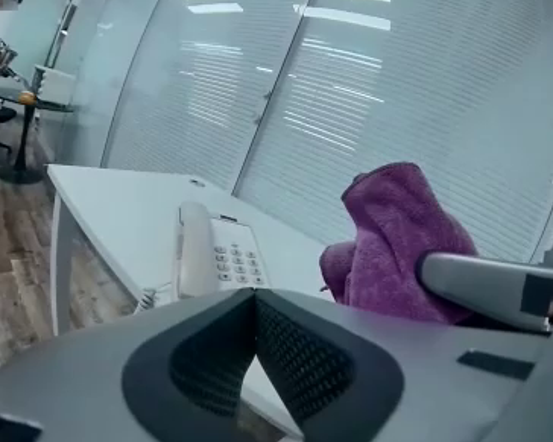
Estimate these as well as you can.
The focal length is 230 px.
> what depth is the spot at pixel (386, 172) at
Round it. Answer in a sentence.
The estimated depth of the spot at pixel (386, 172) from the camera is 16 centimetres.
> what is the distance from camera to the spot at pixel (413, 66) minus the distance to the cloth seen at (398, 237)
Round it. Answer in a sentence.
The camera's distance to the spot at pixel (413, 66) is greater than its distance to the cloth seen at (398, 237) by 48 centimetres.
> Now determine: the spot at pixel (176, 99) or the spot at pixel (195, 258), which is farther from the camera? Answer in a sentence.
Between the spot at pixel (176, 99) and the spot at pixel (195, 258), the one lying at greater depth is the spot at pixel (176, 99).
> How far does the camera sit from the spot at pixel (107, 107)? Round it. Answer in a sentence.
In camera coordinates, the spot at pixel (107, 107) has a depth of 123 centimetres.
